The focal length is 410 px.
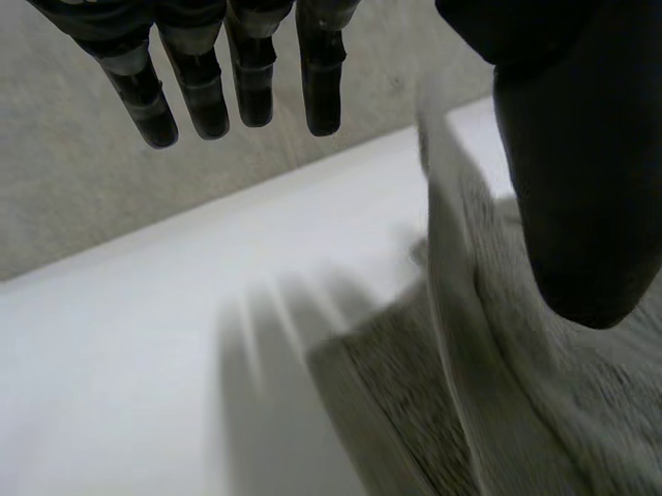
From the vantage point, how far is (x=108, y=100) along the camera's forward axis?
57.6cm

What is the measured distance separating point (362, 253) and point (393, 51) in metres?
0.492

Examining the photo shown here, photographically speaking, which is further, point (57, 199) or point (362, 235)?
point (57, 199)

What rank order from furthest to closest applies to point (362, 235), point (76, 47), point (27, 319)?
point (76, 47) → point (27, 319) → point (362, 235)

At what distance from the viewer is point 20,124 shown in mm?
557

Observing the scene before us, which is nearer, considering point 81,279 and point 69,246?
point 81,279

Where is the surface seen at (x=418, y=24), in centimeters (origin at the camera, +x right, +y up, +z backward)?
(14.2, 37.4, -66.3)

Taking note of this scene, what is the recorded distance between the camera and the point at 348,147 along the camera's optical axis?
0.693 metres

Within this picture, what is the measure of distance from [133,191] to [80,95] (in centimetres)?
14.8

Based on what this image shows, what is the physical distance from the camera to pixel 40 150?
57.2cm

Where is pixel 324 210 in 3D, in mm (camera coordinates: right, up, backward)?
(-8, 42, -415)

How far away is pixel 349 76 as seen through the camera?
2.162ft

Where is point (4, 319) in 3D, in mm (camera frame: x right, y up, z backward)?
(-345, -72, -423)

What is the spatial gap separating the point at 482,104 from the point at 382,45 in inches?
7.74

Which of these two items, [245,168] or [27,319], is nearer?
[27,319]

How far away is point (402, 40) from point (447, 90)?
0.384 ft

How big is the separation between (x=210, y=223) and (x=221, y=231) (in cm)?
6.2

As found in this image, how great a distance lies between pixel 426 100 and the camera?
2.322ft

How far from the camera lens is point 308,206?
0.444m

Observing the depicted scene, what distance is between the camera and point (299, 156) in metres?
0.676

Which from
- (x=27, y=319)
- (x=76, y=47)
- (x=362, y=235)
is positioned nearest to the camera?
(x=362, y=235)

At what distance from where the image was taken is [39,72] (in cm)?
54.5

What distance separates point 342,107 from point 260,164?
0.166 m
